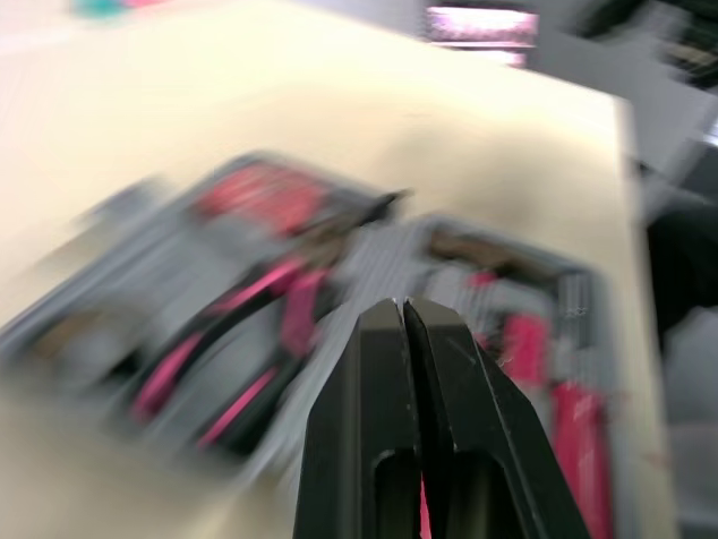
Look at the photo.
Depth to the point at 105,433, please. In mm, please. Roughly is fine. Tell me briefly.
159 millimetres, roughly.
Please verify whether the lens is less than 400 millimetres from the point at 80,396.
Yes
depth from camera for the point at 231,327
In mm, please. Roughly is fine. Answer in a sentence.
I'd estimate 195 millimetres.
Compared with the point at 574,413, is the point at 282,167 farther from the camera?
Yes
